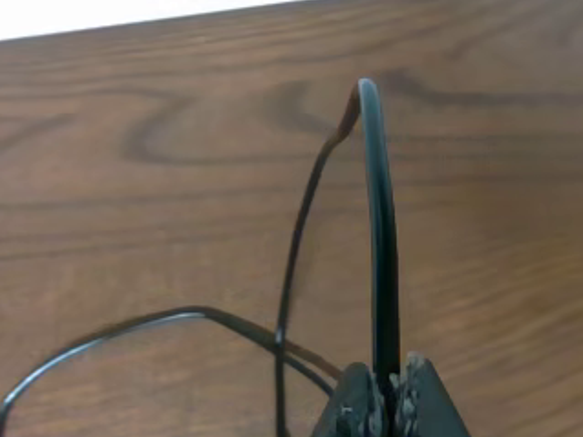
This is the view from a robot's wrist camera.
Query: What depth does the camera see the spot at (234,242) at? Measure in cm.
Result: The spot at (234,242) is at a depth of 35.5 cm.
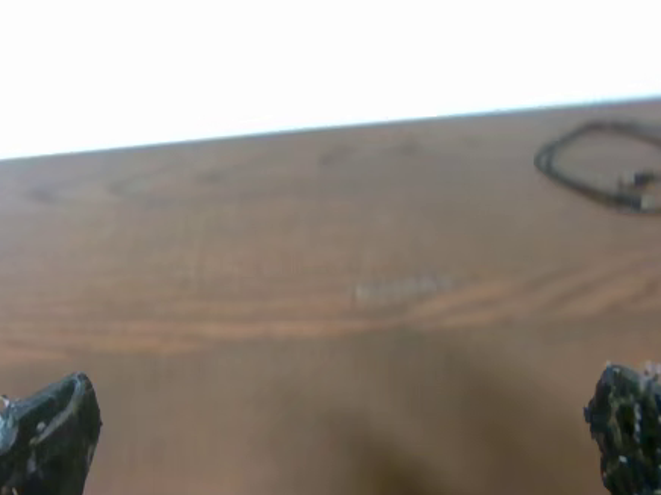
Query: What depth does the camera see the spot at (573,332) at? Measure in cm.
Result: The spot at (573,332) is at a depth of 34.2 cm.
